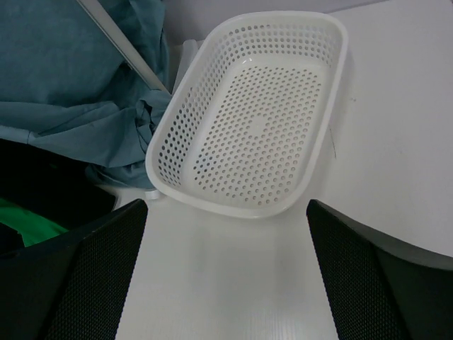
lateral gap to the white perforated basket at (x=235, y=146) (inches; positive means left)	-0.4
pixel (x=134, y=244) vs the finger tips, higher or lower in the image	lower
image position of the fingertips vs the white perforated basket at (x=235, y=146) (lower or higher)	lower
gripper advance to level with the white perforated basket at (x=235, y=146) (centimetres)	24.7
